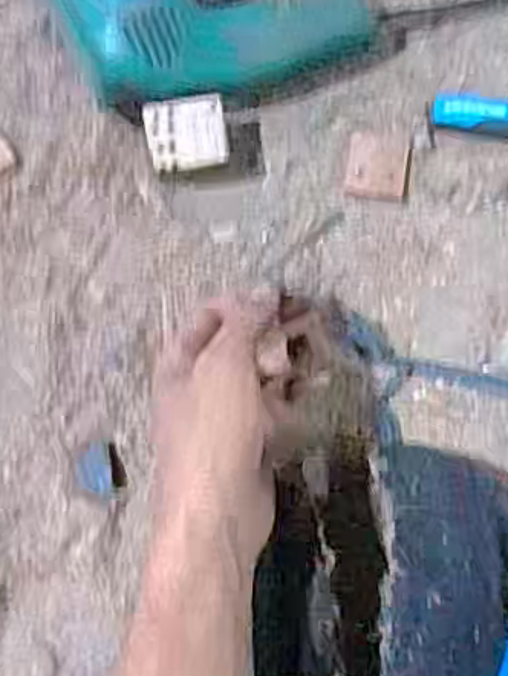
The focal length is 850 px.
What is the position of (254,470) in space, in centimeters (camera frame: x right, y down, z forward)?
(0.0, 5.9, 39.0)

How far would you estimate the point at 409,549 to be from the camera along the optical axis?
0.456 metres

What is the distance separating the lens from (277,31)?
53.1 centimetres

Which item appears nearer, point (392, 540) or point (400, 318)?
point (392, 540)

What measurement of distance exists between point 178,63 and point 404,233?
0.568 feet

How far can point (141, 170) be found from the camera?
528 millimetres

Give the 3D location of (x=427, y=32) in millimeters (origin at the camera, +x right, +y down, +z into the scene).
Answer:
(113, -198, 538)

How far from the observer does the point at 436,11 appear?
0.542 meters

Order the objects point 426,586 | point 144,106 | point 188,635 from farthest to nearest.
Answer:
point 144,106, point 426,586, point 188,635

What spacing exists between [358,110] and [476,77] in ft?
0.263

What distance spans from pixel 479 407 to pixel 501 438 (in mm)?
21

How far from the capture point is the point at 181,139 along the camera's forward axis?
49.8 centimetres

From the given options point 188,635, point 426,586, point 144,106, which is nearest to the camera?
point 188,635

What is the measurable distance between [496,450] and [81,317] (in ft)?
0.840

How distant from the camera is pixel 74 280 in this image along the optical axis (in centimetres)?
51.9

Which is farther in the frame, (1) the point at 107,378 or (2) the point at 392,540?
(1) the point at 107,378

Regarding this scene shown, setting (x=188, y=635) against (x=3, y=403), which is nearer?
(x=188, y=635)

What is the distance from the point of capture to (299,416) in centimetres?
46.5

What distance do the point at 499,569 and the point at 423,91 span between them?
0.288 m

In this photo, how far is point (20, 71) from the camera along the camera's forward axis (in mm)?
543

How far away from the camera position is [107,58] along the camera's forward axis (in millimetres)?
484

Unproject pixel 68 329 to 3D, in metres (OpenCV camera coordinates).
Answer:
(-0.111, -0.005, 0.513)
